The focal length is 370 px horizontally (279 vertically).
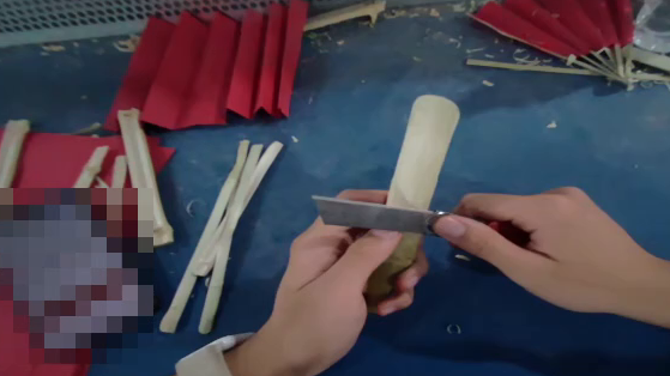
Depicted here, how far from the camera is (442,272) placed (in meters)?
0.260

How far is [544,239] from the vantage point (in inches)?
7.05

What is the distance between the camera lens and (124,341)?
11.30 inches

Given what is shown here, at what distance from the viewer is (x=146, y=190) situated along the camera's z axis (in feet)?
1.203

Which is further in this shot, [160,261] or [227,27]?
[227,27]

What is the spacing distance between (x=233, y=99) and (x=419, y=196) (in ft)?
0.969

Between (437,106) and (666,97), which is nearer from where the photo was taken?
(437,106)

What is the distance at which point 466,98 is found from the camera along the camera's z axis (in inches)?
14.62

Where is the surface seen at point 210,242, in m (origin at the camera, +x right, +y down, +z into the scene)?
(-0.097, 0.061, 0.319)

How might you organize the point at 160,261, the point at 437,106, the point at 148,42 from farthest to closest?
the point at 148,42
the point at 160,261
the point at 437,106

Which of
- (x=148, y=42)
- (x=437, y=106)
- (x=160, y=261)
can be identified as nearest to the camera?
(x=437, y=106)

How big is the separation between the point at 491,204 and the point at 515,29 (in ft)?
1.134

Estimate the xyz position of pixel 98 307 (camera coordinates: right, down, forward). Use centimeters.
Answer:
(-17.3, 12.2, 29.9)

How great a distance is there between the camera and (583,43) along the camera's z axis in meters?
0.382

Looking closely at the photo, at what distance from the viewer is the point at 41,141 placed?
17.68 inches

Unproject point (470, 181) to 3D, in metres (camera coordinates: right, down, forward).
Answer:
(0.117, -0.007, 0.307)

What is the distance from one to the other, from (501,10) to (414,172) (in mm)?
392

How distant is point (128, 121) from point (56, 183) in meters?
0.102

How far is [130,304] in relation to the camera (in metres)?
0.293

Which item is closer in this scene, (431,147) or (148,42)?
(431,147)

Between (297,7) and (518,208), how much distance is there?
0.414 m

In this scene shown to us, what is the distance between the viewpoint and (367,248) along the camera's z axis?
189 mm

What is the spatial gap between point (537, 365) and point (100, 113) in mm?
515
